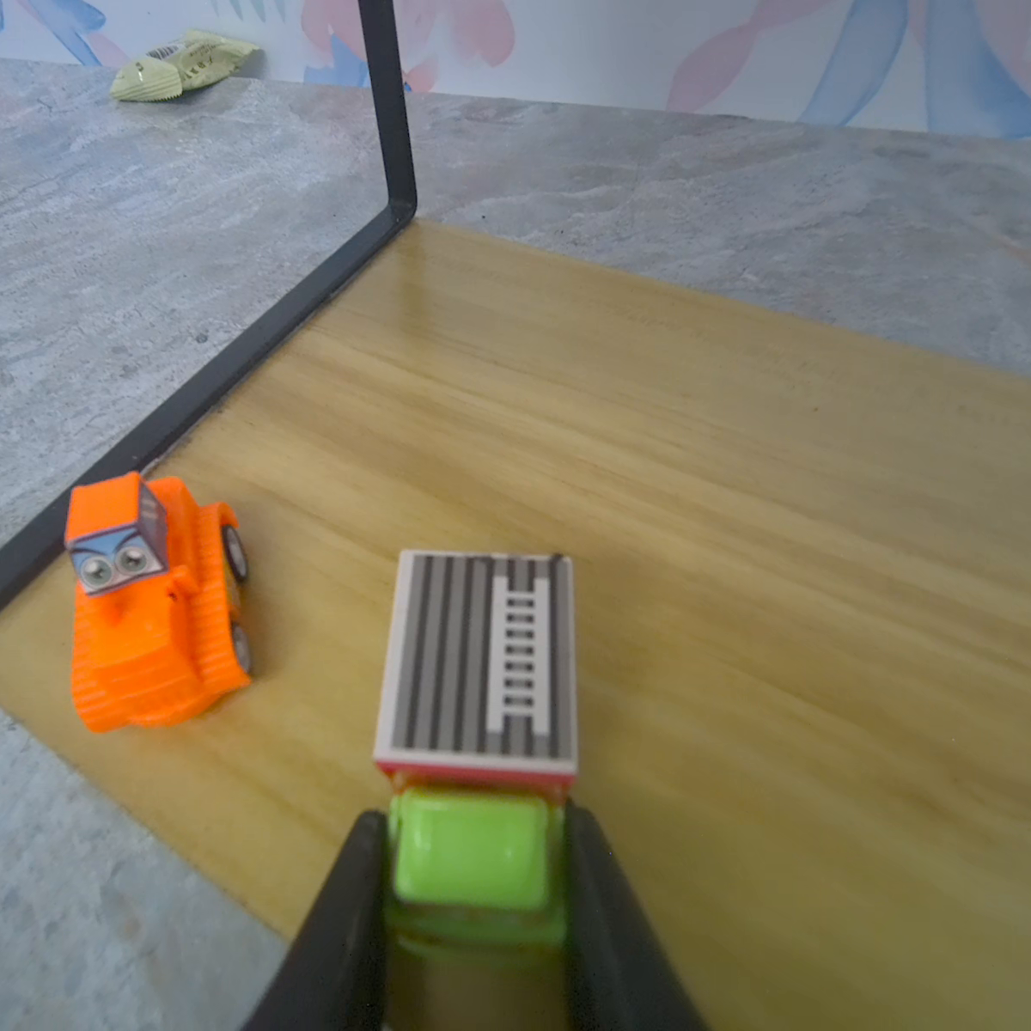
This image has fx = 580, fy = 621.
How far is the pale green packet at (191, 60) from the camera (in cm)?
35.8
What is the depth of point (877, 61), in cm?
29.3
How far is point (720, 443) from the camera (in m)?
0.15
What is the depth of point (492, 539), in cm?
13.8
